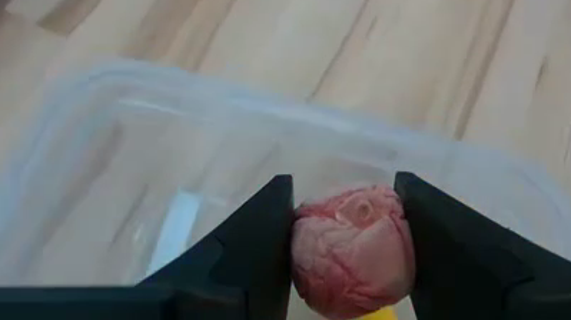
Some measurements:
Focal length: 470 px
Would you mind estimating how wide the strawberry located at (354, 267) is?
Close to 2.4 cm.

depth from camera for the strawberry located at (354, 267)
The depth is 8.4 cm.

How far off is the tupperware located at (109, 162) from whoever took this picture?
20.8 cm.

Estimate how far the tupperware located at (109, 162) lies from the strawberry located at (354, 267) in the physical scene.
~15.7 cm

